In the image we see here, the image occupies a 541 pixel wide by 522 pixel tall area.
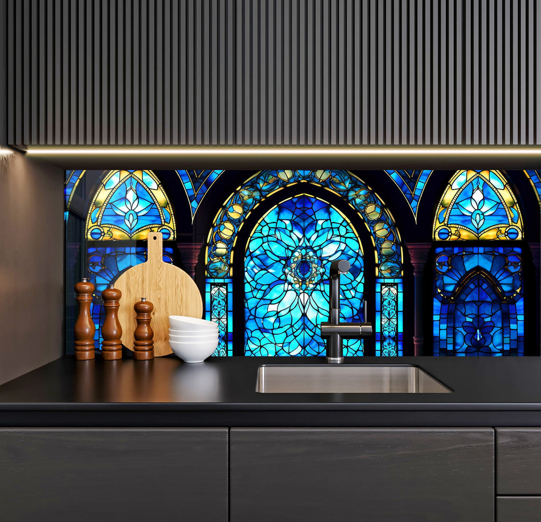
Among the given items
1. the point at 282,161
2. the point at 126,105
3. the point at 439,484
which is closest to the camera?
the point at 439,484

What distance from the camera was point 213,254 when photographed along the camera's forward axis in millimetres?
1854

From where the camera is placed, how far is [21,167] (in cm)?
149

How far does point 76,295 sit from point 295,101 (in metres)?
1.18

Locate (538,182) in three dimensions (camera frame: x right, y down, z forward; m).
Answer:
(1.11, -0.33, 1.82)

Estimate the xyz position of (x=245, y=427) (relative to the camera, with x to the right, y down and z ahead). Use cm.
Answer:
(-6, 42, 110)

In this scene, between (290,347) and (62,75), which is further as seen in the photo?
(290,347)

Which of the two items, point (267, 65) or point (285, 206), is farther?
point (285, 206)

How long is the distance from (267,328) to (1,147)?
3.80 feet

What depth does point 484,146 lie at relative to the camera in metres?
1.41

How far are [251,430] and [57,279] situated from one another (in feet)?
3.57

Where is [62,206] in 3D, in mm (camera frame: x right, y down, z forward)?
(-853, -222, 1796)

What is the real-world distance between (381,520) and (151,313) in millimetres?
1061

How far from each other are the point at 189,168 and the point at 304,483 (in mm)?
1187

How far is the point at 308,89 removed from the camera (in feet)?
4.53

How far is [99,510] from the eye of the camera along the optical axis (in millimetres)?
1085

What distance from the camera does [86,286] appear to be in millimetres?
1654

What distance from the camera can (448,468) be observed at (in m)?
1.07

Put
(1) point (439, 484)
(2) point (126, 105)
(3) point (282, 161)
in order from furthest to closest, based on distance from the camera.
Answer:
(3) point (282, 161), (2) point (126, 105), (1) point (439, 484)

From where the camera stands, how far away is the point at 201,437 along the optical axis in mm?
1088

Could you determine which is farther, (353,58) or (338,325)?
(338,325)

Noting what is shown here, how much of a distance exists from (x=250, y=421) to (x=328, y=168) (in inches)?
40.0

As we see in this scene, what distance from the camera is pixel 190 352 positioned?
62.8 inches
